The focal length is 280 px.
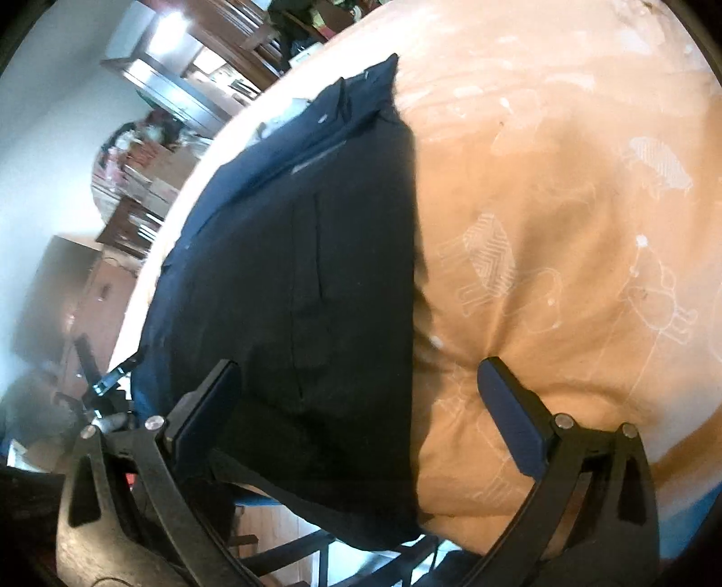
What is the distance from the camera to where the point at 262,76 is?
167.4 centimetres

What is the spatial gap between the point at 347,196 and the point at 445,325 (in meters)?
0.11

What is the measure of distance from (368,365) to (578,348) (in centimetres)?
9.0

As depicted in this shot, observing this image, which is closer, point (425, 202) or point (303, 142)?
point (425, 202)

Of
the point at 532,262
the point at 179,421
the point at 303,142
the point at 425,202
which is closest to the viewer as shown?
the point at 179,421

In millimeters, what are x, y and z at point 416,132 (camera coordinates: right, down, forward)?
(42, -118, 179)

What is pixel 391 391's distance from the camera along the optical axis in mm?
116

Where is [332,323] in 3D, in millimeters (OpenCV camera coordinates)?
(-14, 16, 143)

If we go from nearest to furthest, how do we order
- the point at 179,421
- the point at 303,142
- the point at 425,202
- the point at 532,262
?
the point at 179,421, the point at 532,262, the point at 425,202, the point at 303,142

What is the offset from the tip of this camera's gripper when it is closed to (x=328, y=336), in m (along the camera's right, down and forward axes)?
(-0.017, -0.014, 0.012)

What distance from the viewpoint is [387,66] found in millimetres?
300

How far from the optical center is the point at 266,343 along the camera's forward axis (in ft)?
0.51

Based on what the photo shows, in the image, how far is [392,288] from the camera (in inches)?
5.20

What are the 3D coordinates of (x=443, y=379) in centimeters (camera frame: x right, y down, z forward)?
(3.7, 3.7, 11.4)

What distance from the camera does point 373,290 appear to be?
138 millimetres

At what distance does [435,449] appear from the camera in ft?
0.33

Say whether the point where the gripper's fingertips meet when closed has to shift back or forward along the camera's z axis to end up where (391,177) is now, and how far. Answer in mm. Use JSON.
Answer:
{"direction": "forward", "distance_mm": 37}

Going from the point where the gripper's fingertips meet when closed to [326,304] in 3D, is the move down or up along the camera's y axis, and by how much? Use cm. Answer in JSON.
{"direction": "up", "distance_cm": 3.0}

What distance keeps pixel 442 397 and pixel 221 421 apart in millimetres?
90

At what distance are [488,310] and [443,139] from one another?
0.382ft

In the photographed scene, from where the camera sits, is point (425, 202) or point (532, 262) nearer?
point (532, 262)

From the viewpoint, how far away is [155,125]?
5.543 feet

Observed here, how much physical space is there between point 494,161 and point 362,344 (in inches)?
4.47

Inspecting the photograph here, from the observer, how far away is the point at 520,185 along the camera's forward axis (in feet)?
0.34

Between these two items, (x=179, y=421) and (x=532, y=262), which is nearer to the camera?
(x=179, y=421)

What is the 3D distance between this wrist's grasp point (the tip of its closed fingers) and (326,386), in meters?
0.02

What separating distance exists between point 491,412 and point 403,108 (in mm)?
251
